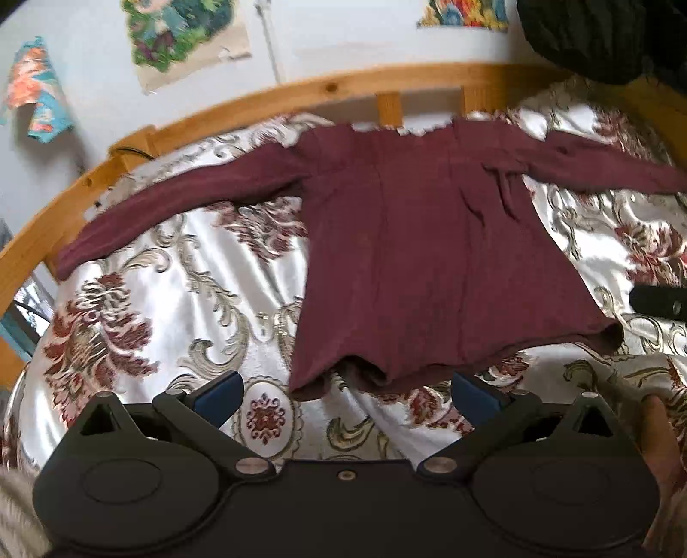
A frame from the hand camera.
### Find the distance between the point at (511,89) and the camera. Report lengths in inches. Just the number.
21.3

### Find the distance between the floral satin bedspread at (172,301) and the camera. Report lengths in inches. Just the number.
12.3

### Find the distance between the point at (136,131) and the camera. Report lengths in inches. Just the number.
19.7

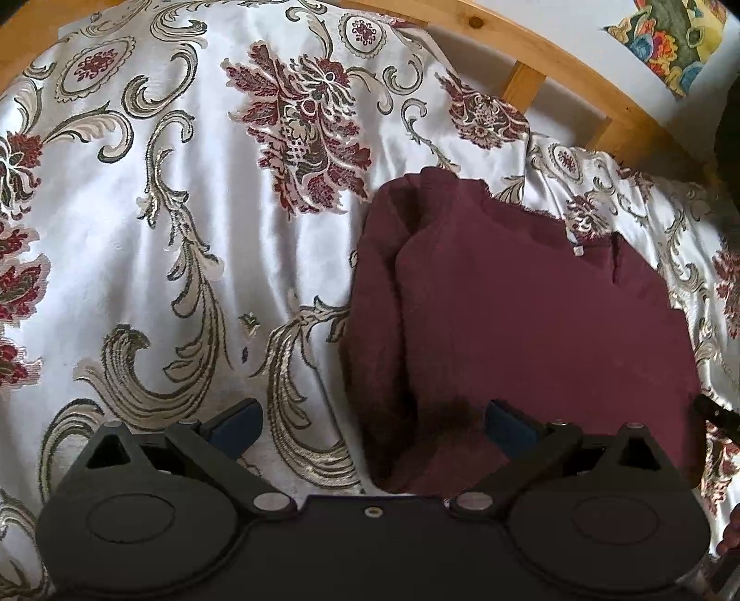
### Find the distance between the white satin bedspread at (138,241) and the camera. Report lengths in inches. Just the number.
6.0

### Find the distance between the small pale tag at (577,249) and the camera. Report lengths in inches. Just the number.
12.7

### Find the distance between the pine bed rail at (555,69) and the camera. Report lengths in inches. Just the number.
14.2

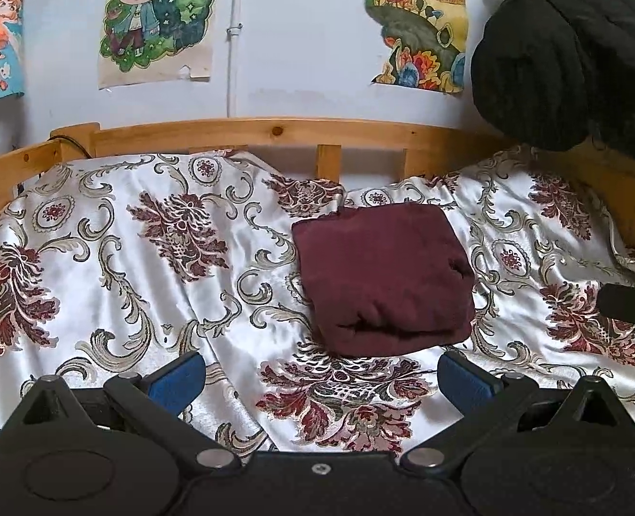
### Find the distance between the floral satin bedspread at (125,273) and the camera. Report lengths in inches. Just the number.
14.5

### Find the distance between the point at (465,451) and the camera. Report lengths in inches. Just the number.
2.3

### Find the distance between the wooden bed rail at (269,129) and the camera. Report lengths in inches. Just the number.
26.9

